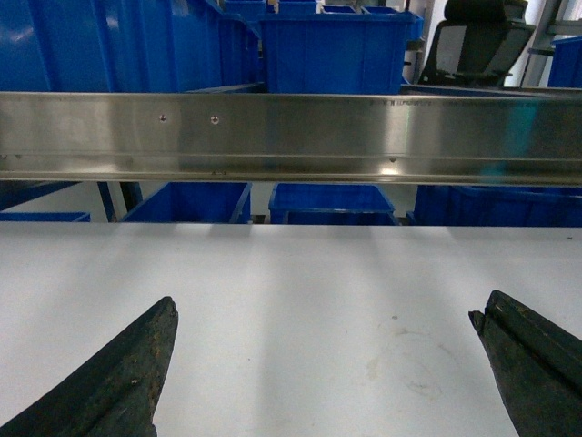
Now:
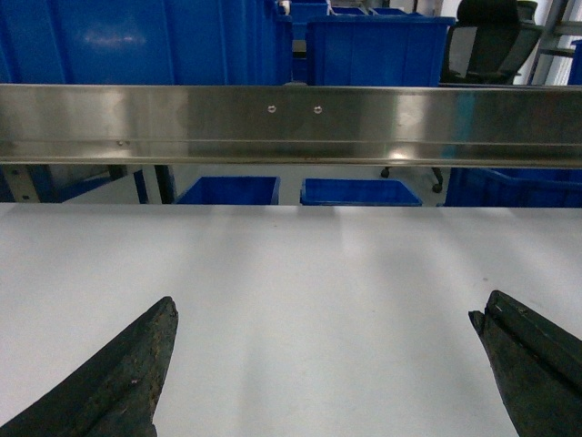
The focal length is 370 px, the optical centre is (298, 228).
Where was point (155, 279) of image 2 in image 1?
[23, 310]
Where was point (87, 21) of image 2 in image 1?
out of view
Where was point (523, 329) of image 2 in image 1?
on the gripper
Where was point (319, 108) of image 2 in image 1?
[216, 118]
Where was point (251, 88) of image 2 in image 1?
[138, 96]
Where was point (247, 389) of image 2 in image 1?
out of view
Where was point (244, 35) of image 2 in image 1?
[127, 38]
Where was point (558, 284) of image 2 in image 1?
hidden
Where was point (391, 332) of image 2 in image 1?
[262, 380]
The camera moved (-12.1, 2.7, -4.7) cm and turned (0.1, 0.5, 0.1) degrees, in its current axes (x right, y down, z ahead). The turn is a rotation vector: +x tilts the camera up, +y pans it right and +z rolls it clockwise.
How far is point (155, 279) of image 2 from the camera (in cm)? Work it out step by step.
In image 1: (23, 310)
Lens distortion: small
Corrected for the turn = (23, 310) rotated by (-0.1, -0.5, -0.1) degrees = (18, 312)
Parallax in x = 18 - 155 = -137 px
Pixels from centre = 18 - 298 = -280 px
Depth = (focal length * move right - pixels from centre * move ahead) / parallax = (370 * (-12.1) - (-280) * (-4.7)) / (-137) = (-4477 - 1316) / (-137) = -5793 / (-137) = 42.3 cm
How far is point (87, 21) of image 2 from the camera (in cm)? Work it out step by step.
In image 1: out of view, so can't triangulate
Depth ~ 41.8 cm
